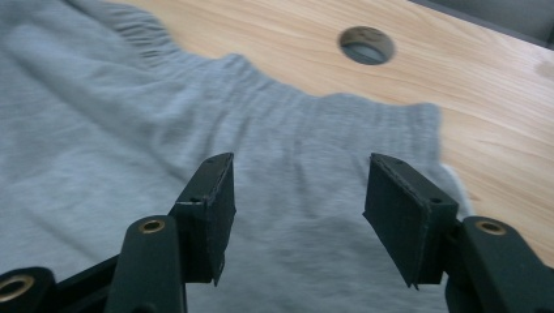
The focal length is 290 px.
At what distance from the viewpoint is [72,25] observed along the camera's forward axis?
0.672 feet

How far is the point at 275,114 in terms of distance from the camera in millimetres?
183

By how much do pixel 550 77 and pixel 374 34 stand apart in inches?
5.81

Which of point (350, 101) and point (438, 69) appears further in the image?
point (438, 69)

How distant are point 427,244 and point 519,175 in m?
0.171

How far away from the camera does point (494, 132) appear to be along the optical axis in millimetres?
205

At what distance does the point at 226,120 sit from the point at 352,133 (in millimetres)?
78

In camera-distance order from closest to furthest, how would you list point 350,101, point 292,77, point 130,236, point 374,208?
point 130,236 < point 374,208 < point 350,101 < point 292,77

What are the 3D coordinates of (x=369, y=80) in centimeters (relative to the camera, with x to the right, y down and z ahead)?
(7.4, -6.0, 22.5)

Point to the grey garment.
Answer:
[130,118]

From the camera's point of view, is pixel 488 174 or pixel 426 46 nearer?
pixel 488 174

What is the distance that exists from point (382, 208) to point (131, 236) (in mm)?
73

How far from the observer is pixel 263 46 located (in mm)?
239

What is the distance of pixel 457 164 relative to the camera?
19.0 centimetres

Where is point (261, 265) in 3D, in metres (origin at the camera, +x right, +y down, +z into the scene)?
(-0.007, 0.054, 0.139)

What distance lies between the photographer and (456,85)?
0.226m

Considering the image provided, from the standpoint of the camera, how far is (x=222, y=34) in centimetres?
24.5

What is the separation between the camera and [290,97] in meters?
0.190
